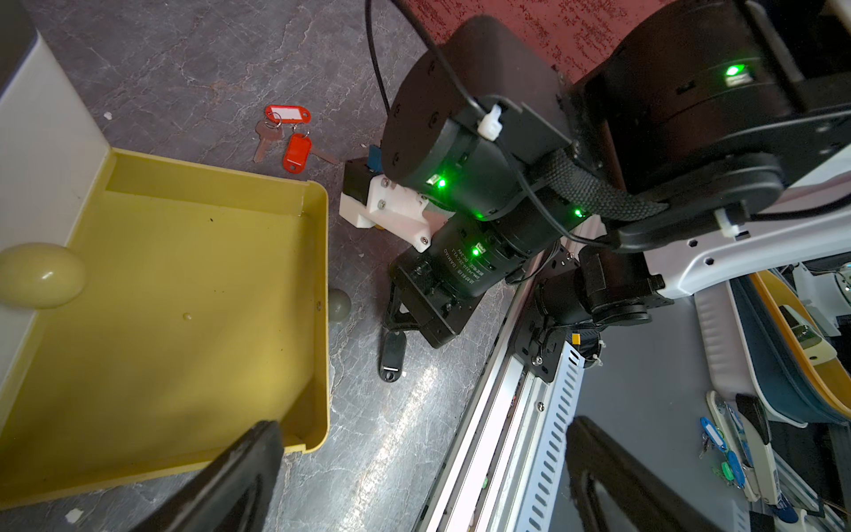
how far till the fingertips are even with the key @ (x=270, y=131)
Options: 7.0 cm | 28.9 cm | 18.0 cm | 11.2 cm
28.9 cm

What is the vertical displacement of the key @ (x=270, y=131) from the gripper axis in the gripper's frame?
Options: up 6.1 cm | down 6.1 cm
up 6.1 cm

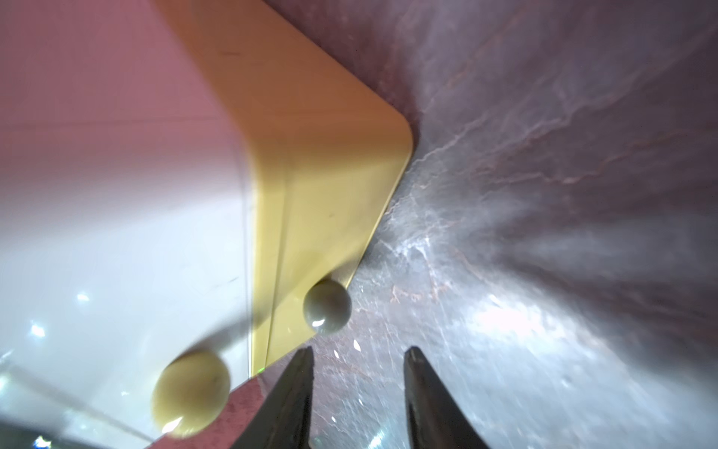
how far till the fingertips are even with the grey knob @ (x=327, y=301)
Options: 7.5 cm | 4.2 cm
4.2 cm

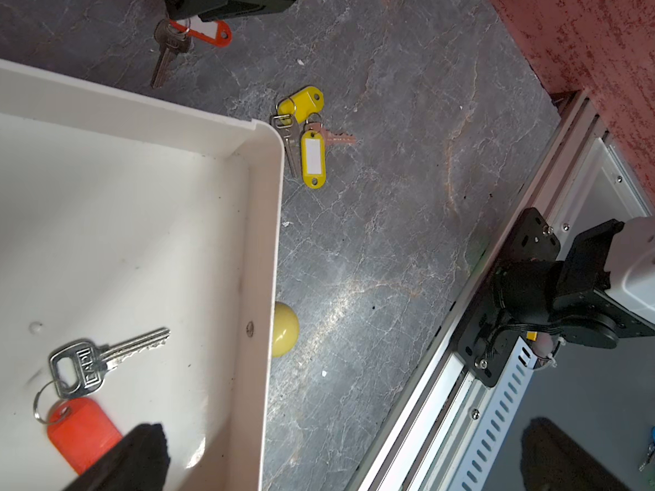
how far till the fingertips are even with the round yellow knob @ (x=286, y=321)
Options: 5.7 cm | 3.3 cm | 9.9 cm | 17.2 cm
9.9 cm

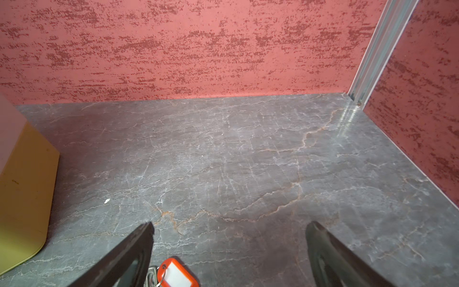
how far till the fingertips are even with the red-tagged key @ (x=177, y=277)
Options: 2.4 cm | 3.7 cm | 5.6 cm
2.4 cm

